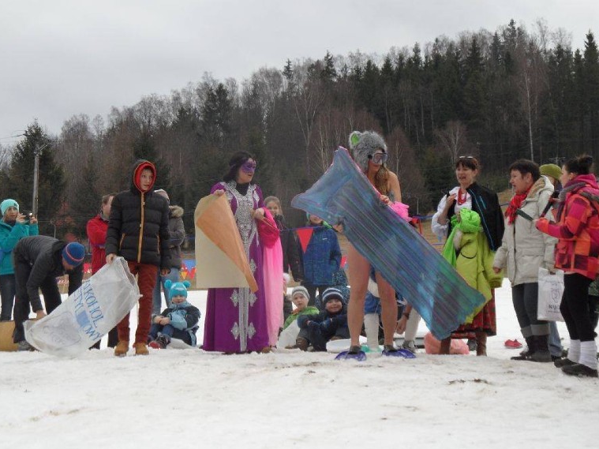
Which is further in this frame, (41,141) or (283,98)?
(283,98)

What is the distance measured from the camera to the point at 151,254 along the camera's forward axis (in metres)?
6.74

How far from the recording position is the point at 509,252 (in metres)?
6.28

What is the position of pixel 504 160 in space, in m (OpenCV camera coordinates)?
(16.04, -5.00, 55.70)

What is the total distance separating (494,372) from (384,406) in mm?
1282

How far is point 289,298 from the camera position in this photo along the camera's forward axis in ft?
31.3

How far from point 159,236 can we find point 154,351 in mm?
1149

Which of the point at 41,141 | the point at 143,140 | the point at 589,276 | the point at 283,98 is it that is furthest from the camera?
the point at 283,98

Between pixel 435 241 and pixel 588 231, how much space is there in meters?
27.6

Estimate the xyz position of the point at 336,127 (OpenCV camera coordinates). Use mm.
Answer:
(2671, -6991, 51199)

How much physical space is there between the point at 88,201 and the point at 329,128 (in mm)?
17511

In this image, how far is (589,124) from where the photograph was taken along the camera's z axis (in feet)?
181

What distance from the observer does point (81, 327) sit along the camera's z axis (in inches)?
255

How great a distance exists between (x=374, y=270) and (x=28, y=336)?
127 inches

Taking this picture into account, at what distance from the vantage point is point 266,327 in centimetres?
671

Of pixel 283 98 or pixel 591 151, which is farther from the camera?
pixel 283 98

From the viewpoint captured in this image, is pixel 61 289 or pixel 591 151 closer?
pixel 61 289

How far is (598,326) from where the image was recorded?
9.02m

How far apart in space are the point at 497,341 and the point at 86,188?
1649 inches

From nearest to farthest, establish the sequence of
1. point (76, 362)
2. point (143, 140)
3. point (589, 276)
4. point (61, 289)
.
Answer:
point (589, 276) → point (76, 362) → point (61, 289) → point (143, 140)

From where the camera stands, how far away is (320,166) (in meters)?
49.2

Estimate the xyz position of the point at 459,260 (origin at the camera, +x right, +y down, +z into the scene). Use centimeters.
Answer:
(141, 32, 629)

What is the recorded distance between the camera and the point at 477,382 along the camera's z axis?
4583mm
